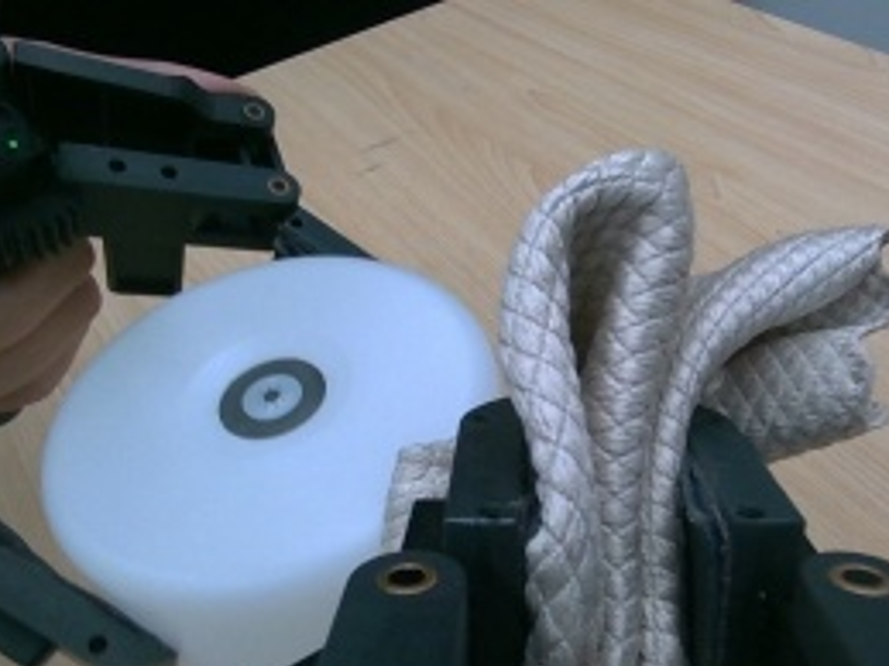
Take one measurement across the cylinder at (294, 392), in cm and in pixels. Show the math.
Actual size: about 7.9 cm
Edges: (120, 606), (396, 269)
Size in pixels = sqrt((396 - 120)^2 + (606 - 269)^2) = 436 px
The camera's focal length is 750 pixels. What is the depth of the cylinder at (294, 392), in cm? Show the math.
Depth = focal length * actual size / size in pixels = 750 * 7.9 / 436 = 13.6 cm
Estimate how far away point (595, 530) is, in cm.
7.9
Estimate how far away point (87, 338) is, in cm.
33.3
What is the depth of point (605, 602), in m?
0.08
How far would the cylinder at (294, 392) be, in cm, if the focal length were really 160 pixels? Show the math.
Depth = focal length * actual size / size in pixels = 160 * 7.9 / 436 = 2.9 cm
